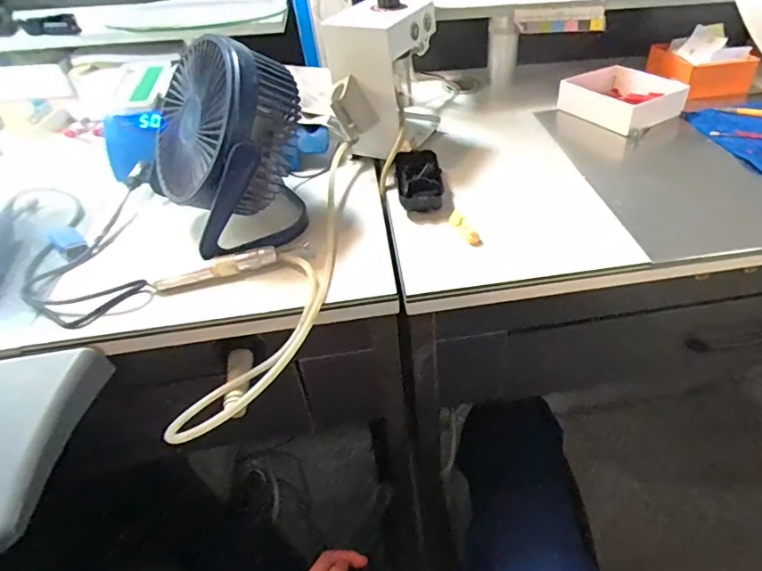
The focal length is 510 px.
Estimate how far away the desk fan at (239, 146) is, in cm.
52.4
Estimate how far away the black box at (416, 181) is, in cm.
59.0
